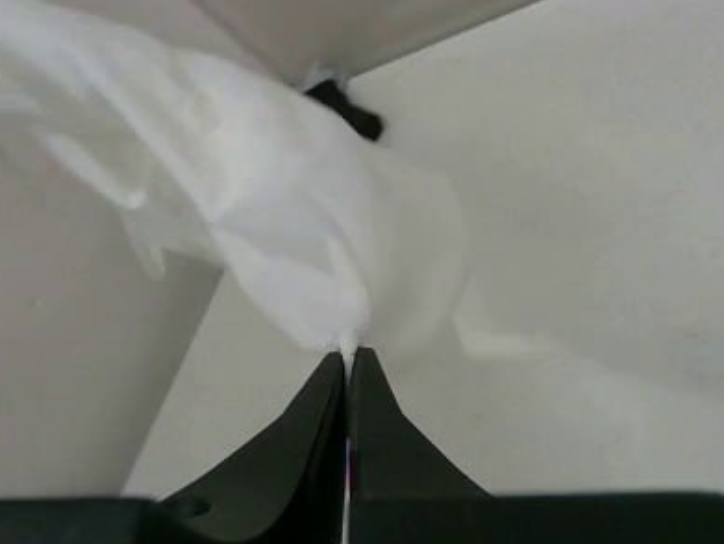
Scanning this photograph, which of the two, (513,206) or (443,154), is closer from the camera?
(513,206)

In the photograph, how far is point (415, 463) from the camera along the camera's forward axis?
8.9cm

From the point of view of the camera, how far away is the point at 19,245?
2.710 feet

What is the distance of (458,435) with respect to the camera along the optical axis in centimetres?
50.9

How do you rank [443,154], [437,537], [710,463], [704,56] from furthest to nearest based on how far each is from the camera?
[443,154] → [704,56] → [710,463] → [437,537]

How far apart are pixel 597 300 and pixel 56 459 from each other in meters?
0.65

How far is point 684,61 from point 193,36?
67.7 centimetres

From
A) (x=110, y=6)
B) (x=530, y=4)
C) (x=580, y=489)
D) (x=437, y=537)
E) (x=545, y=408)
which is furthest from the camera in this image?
(x=110, y=6)

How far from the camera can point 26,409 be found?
0.82m

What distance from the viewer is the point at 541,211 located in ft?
1.85

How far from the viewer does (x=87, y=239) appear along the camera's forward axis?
2.890 ft

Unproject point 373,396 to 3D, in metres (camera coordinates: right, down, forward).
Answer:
(0.002, 0.020, 0.117)

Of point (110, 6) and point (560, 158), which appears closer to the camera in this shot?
point (560, 158)

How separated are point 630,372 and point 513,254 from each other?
0.15 meters

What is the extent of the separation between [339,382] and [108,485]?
2.769ft

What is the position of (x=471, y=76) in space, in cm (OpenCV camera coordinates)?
(11.1, -19.8, 73.9)

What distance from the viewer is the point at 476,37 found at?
76.9cm

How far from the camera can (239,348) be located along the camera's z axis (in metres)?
0.79

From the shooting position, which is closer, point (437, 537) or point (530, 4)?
point (437, 537)

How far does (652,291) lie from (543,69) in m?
0.28

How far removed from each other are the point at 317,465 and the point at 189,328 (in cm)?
89.5

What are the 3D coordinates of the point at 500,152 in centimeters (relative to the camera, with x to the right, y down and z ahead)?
(12.2, -10.5, 63.8)

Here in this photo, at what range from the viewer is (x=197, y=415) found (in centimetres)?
78.3
